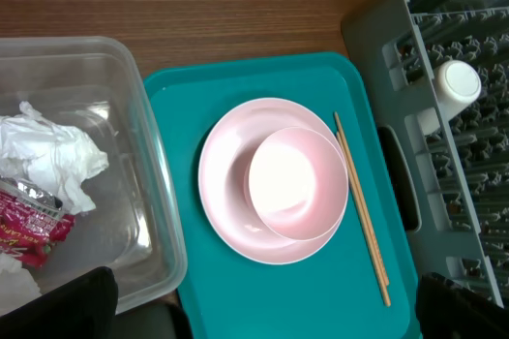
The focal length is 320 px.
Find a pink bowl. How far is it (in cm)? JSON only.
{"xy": [298, 178], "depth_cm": 37.8}
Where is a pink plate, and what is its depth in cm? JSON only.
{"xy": [268, 114], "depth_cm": 36.5}
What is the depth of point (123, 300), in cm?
21.2
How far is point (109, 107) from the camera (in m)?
0.304
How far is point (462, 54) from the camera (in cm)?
50.5
